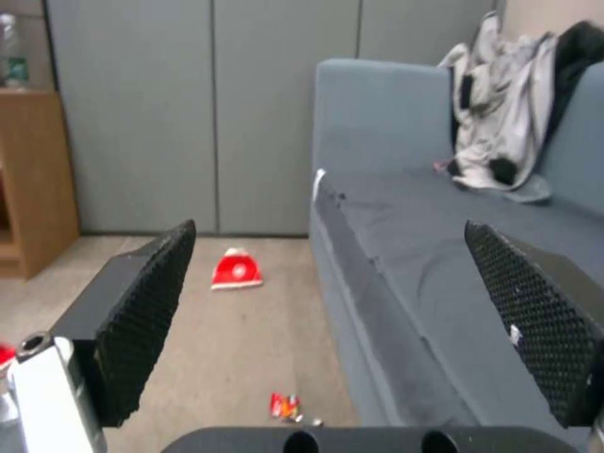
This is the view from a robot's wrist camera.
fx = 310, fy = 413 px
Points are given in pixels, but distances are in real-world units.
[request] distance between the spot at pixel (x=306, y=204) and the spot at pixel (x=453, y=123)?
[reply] Going straight from the spot at pixel (x=306, y=204) to the spot at pixel (x=453, y=123) covers 63.6 centimeters.
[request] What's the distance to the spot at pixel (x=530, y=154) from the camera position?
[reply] Relative to the camera, the spot at pixel (x=530, y=154) sits at a depth of 85.0 centimeters.
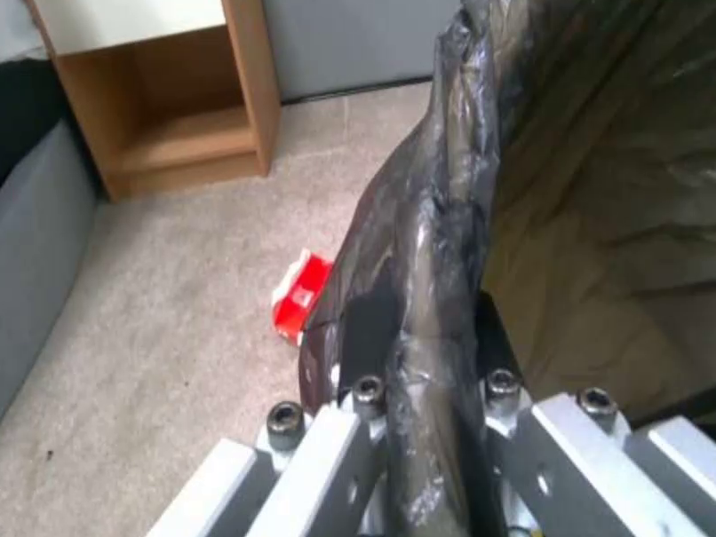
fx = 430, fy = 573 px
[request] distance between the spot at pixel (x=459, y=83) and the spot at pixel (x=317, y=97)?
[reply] Going straight from the spot at pixel (x=459, y=83) to the spot at pixel (x=317, y=97) covers 123.9 centimeters.
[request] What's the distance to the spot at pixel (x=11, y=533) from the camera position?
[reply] Relative to the camera, the spot at pixel (x=11, y=533) sits at a depth of 58.1 centimeters.
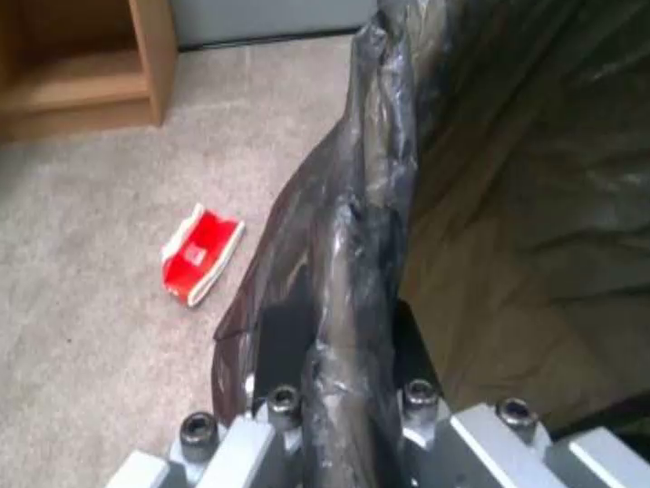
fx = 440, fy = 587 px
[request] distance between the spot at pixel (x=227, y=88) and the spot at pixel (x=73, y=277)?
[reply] Going straight from the spot at pixel (x=227, y=88) to the spot at pixel (x=73, y=277) covers 54.0 centimeters.
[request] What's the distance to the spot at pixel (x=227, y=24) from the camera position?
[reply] Relative to the camera, the spot at pixel (x=227, y=24) sits at a depth of 122.2 centimeters.
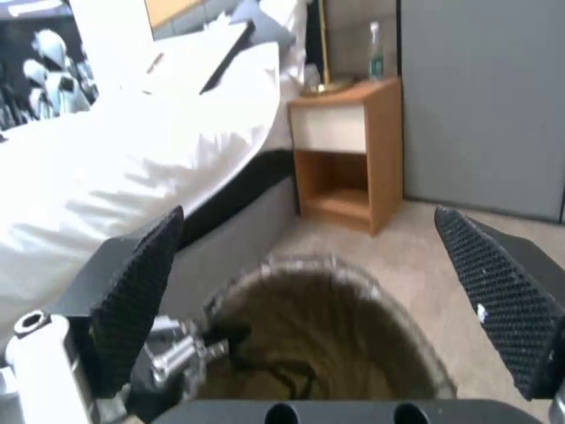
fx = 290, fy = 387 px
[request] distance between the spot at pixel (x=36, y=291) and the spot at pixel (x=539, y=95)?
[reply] Going straight from the spot at pixel (x=36, y=291) to the spot at pixel (x=539, y=95) covers 155.1 centimeters.
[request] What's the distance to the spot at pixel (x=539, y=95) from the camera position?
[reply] Relative to the camera, the spot at pixel (x=539, y=95) sits at a depth of 94.0 centimeters.
